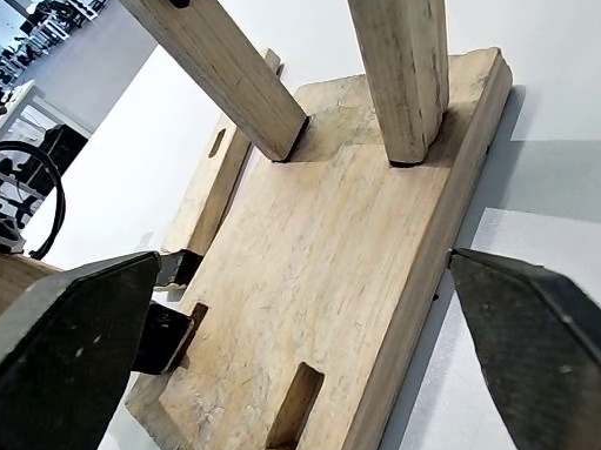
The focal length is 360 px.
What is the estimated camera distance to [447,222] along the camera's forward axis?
148 millimetres

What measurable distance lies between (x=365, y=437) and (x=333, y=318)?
4.3 centimetres

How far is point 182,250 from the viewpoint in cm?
25.7

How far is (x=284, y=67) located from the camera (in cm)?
34.9

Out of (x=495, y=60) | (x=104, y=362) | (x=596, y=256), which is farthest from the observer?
(x=495, y=60)

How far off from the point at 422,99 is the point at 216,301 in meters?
0.146

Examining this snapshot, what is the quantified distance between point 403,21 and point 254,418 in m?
0.155

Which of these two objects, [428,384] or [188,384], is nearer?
[428,384]

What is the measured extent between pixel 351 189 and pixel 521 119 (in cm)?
8.6

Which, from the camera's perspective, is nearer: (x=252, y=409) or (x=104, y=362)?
(x=104, y=362)

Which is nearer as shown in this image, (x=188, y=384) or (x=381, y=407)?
(x=381, y=407)

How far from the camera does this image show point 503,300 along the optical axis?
7.1cm

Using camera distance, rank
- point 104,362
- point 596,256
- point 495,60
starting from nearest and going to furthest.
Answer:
point 104,362, point 596,256, point 495,60

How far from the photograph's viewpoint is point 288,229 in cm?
19.3

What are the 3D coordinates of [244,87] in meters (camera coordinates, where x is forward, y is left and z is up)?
(0.198, 0.031, 0.075)

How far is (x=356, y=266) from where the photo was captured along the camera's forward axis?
150mm

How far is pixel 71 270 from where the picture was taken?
0.242 feet

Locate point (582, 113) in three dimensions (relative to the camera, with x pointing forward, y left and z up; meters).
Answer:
(0.153, -0.121, 0.048)

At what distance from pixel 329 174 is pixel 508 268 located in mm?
131

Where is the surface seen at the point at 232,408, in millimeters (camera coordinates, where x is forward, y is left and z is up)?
(154, 30, -80)

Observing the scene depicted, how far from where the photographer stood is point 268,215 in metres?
0.211

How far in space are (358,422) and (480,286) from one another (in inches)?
2.82

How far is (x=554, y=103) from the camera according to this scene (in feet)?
0.535
